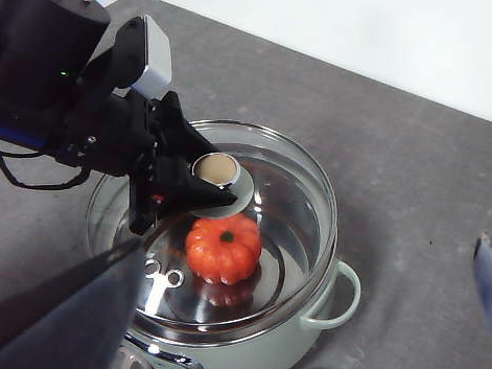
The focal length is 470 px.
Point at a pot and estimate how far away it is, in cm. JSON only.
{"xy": [283, 350], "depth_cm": 43.8}
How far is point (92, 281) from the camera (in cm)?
9.9
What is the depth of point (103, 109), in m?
0.339
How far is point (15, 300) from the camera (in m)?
0.089
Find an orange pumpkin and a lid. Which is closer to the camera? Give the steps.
Orange pumpkin: at (221, 247), depth: about 48.3 cm
Lid: at (294, 193), depth: about 53.2 cm
Comparison: 48.3 < 53.2
Closer to the camera: orange pumpkin
